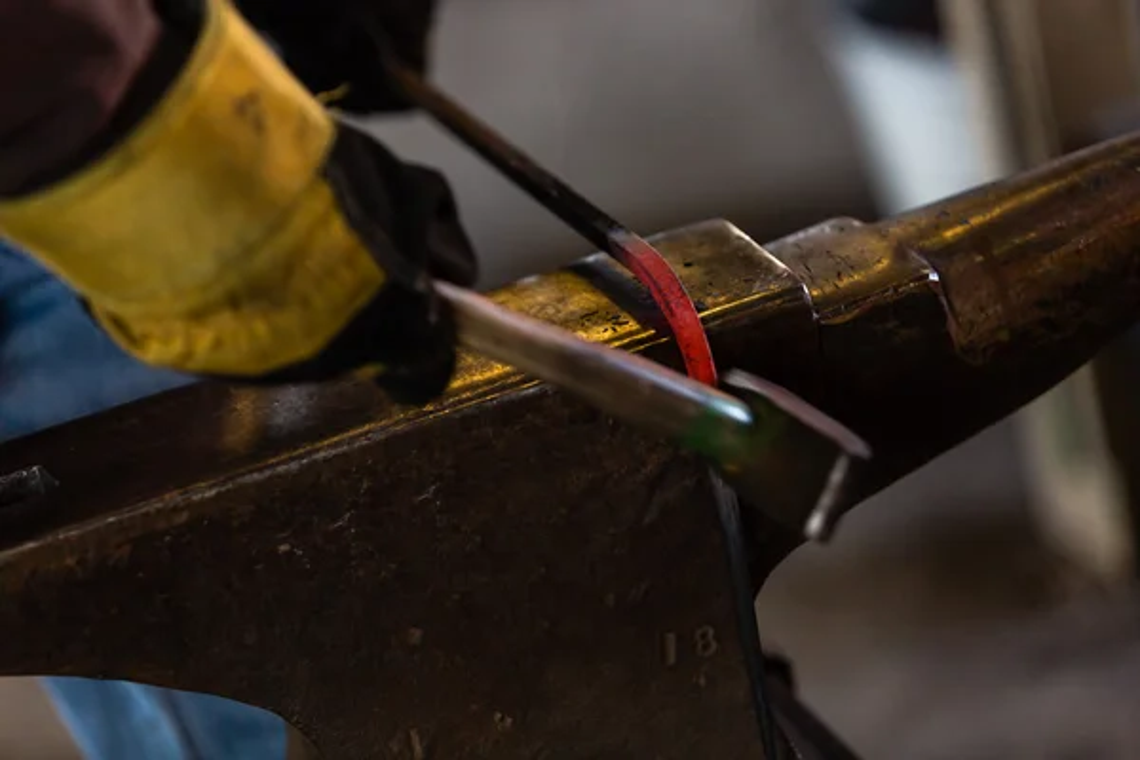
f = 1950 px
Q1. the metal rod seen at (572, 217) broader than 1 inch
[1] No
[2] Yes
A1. 1

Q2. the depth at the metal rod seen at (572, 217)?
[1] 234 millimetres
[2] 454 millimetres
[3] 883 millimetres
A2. 3

